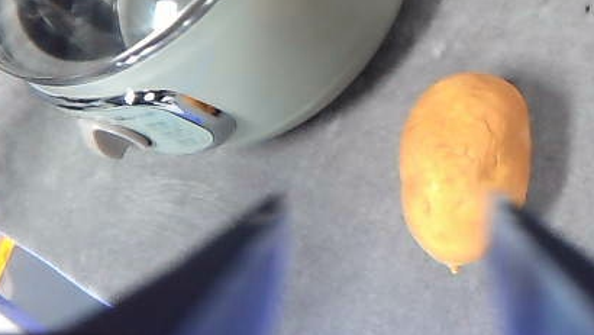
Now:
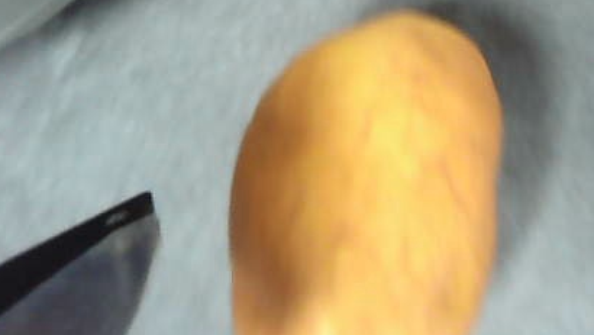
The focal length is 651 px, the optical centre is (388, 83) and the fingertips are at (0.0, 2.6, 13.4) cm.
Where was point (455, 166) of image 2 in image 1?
[490, 119]
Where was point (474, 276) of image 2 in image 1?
[501, 165]
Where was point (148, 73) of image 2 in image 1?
[370, 132]
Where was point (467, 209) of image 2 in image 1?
[495, 135]
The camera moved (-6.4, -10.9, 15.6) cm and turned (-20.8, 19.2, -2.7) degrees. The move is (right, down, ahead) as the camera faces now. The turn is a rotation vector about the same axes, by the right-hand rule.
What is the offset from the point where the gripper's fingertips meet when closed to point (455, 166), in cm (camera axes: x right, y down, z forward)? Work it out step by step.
Same point in image 1: (490, 119)
Lens distortion: small
Without the rotation = (490, 119) rotated by (20.8, -19.2, 2.7) degrees = (271, -127)
Parallax in y = -127 − 166 = -293 px
Pixels from centre = -127 − 83 = -210 px
Depth = (focal length × move down − pixels from centre × move ahead) / parallax = (651 × (-10.9) − (-210) × 15.6) / (-293) = (-7095.9 − (-3276)) / (-293) = -3819.9 / (-293) = 13.0 cm
Right of the camera = (x − centre x) × depth / focal length = (455 − 388) × 13.0 / 651 = 1.3 cm
Down from the camera = (y − centre y) × depth / focal length = (166 − 83) × 13.0 / 651 = 1.7 cm
From the fingertips = (right, down, depth) − fingertips = (1.3, 1.7, 13.0) − (0.0, 2.6, 13.4) = (1.3, -0.9, -0.4) cm
Between the fingers? maybe
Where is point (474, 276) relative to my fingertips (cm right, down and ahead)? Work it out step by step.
Same point in image 1: (501, 165)
Lens distortion: small
Without the rotation = (501, 165) rotated by (20.8, -19.2, 2.7) degrees = (280, -77)
Parallax in y = -77 − 276 = -353 px
Pixels from centre = -77 − 83 = -160 px
Depth = (focal length × move down − pixels from centre × move ahead) / parallax = (651 × (-10.9) − (-160) × 15.6) / (-353) = (-7095.9 − (-2496)) / (-353) = -4599.9 / (-353) = 13.0 cm
Right of the camera = (x − centre x) × depth / focal length = (474 − 388) × 13.0 / 651 = 1.7 cm
Down from the camera = (y − centre y) × depth / focal length = (276 − 83) × 13.0 / 651 = 3.9 cm
From the fingertips = (right, down, depth) − fingertips = (1.7, 3.9, 13.0) − (0.0, 2.6, 13.4) = (1.7, 1.3, -0.4) cm
Between the fingers? yes
